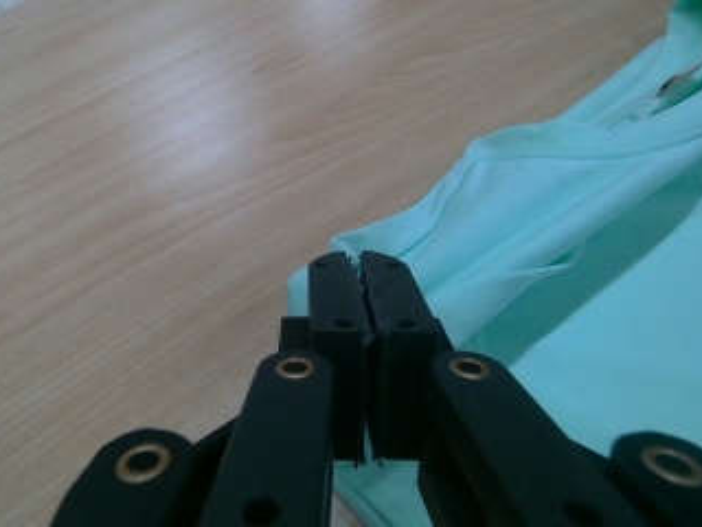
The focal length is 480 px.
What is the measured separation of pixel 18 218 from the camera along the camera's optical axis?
0.195 metres

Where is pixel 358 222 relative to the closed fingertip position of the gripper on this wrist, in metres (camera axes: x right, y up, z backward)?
(0.002, 0.023, -0.068)

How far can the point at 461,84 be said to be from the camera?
0.227 meters

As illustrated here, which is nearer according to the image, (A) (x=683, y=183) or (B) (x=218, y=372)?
(B) (x=218, y=372)

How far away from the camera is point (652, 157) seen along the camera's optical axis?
148 mm

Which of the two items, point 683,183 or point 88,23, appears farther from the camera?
point 88,23

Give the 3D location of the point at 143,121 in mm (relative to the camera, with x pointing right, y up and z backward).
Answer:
(-104, 71, -229)

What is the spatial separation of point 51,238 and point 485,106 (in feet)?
0.640

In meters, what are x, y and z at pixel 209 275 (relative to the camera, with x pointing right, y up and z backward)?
(-0.052, -0.004, -0.172)

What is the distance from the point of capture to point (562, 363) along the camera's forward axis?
140 mm

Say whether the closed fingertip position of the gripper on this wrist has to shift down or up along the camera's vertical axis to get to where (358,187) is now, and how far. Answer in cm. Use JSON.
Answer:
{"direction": "up", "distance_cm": 3.8}

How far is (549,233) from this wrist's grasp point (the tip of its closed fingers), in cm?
5.1

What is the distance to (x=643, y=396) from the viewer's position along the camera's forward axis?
13.1cm

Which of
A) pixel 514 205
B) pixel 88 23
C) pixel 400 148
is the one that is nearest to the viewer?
pixel 514 205

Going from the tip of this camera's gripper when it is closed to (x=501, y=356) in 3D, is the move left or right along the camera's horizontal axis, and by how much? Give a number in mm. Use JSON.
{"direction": "right", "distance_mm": 42}

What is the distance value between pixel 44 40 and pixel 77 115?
96 millimetres

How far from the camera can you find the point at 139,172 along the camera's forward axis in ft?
0.680

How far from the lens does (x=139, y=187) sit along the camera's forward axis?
0.201m

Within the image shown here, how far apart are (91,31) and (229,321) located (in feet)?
0.801

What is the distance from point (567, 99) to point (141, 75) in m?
0.216

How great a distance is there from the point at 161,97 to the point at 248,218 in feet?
0.341

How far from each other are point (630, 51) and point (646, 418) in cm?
18.3

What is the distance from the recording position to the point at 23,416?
0.143 m

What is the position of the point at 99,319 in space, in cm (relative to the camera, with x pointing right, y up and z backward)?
(-9.0, -2.0, -16.3)

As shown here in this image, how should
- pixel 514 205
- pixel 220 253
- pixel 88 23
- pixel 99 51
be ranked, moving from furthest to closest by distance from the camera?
pixel 88 23, pixel 99 51, pixel 220 253, pixel 514 205

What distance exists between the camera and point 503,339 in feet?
0.473

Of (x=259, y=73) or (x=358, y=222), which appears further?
(x=259, y=73)
